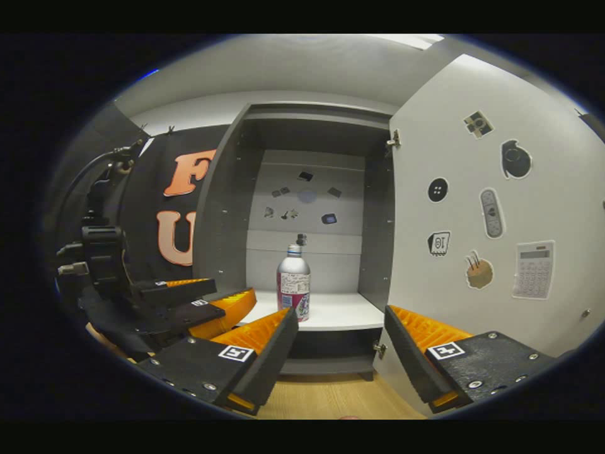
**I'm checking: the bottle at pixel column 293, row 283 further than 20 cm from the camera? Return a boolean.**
true

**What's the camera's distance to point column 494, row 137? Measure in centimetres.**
11.1 cm

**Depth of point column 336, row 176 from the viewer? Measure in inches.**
28.0 in

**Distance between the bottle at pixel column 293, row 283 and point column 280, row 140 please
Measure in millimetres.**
505 mm

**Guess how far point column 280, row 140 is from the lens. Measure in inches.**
24.0 in

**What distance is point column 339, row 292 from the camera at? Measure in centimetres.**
66.6 cm

